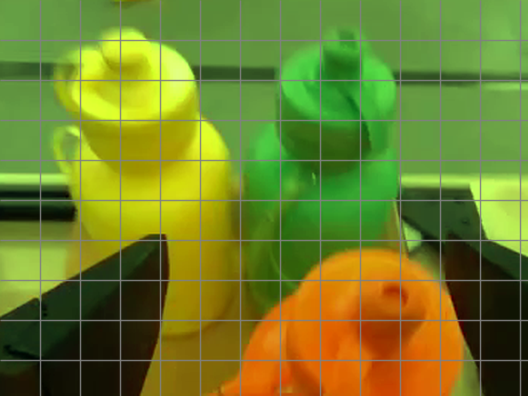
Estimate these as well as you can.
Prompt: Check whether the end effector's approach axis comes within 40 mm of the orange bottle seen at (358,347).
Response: yep

